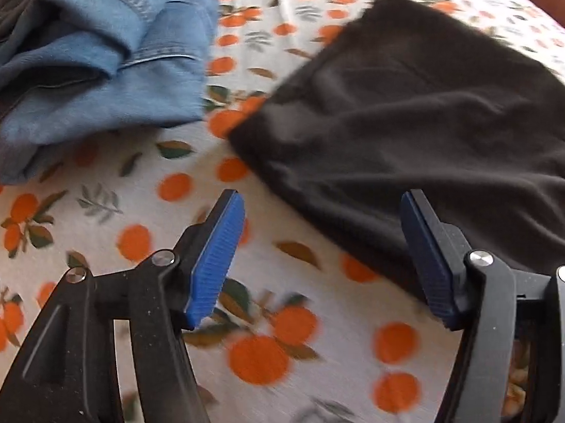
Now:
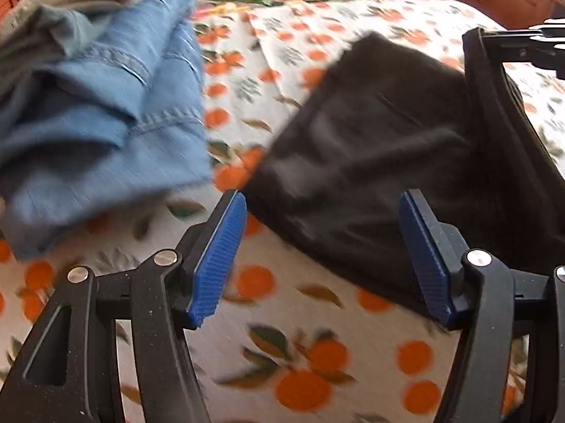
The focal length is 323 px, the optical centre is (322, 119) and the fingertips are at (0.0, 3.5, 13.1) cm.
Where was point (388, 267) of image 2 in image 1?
[381, 233]
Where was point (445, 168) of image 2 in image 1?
[460, 134]
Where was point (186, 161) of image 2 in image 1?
[175, 95]
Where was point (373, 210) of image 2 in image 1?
[372, 168]
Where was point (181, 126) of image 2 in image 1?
[175, 60]
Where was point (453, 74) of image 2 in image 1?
[480, 40]
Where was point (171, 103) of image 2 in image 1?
[171, 41]
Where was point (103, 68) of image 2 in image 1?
out of view
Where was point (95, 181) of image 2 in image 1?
[81, 106]
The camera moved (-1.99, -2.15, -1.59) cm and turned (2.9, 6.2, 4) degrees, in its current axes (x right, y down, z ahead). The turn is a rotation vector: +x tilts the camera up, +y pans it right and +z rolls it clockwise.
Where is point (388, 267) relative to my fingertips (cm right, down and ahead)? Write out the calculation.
Same point in image 1: (381, 233)
Lens distortion: too large to triangulate
Depth by eye ≈ 15.7 cm
Right of the camera ≈ 3.5 cm
Down from the camera ≈ 7.9 cm
Offset = (right, down, depth) − fingertips = (3.5, 7.9, 15.7) − (0.0, 3.5, 13.1) = (3.5, 4.4, 2.6) cm
Would the fingertips close on that exact spot? no
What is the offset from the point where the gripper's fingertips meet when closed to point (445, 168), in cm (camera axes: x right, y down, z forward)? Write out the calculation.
Same point in image 1: (460, 134)
Lens distortion: too large to triangulate
Depth by eye ≈ 20.5 cm
Right of the camera ≈ 8.2 cm
Down from the camera ≈ 3.3 cm
Offset = (right, down, depth) − fingertips = (8.2, 3.3, 20.5) − (0.0, 3.5, 13.1) = (8.2, -0.2, 7.4) cm
Would the fingertips close on that exact spot? no
